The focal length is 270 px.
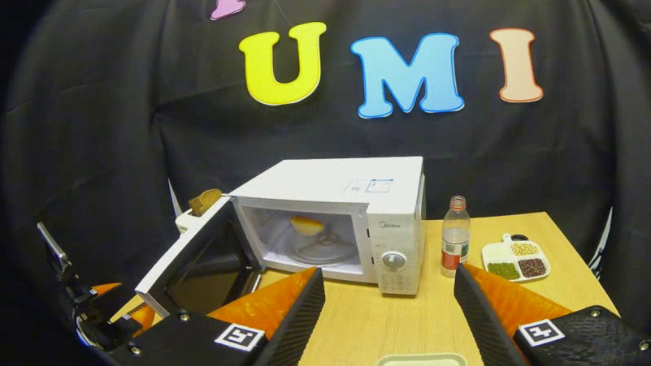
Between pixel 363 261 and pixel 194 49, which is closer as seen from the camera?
pixel 363 261

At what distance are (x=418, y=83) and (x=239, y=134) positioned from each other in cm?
68.2

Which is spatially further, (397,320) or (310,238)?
(310,238)

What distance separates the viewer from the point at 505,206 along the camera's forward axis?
2.507ft

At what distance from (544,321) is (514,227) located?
70.6cm

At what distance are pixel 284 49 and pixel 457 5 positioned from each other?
2.042 feet

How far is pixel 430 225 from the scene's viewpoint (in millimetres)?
718

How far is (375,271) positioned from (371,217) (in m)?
0.174

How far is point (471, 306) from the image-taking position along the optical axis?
0.102 metres

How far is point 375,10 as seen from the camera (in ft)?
2.197

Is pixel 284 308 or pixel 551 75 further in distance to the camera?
pixel 551 75

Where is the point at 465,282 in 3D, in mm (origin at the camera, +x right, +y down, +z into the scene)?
(73, 65, 118)

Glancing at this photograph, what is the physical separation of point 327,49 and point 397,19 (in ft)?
0.847

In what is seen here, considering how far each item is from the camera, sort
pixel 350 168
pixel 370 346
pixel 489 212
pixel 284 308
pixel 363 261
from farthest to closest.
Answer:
1. pixel 489 212
2. pixel 350 168
3. pixel 363 261
4. pixel 370 346
5. pixel 284 308

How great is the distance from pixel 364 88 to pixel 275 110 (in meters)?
0.327

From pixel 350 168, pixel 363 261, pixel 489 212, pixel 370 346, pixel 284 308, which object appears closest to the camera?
pixel 284 308

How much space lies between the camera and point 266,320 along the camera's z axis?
3.79 inches

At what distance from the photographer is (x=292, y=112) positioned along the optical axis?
2.874 ft

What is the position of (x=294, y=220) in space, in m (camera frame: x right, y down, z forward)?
(-0.084, 0.112, 0.683)

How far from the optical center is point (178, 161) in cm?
101.2

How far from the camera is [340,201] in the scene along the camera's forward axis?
0.460m

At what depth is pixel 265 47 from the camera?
80.6 centimetres

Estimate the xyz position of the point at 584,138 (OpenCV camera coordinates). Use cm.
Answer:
(86.7, -15.7, 53.9)
